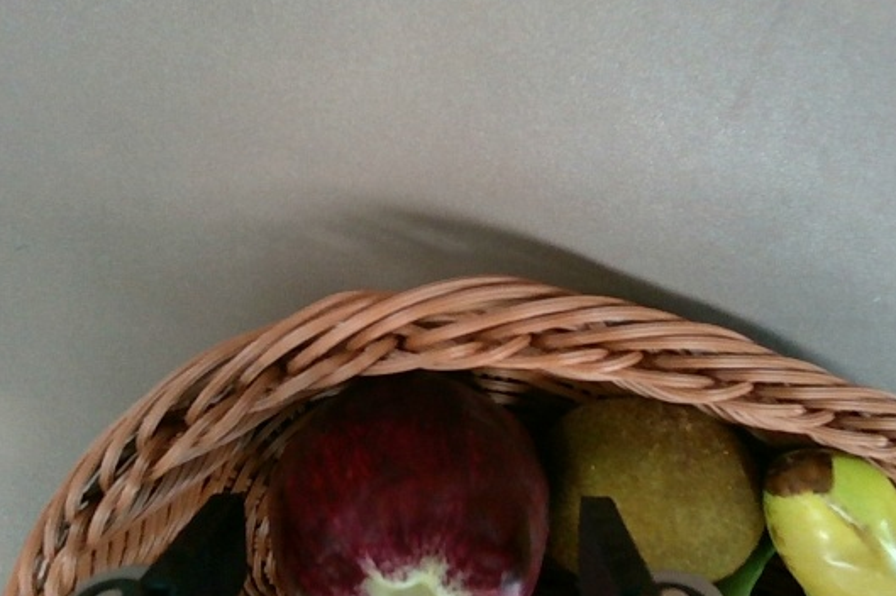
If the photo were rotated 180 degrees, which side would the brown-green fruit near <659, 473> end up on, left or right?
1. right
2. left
2. left
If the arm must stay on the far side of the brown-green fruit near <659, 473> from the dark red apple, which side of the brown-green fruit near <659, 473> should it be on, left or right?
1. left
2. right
2. right
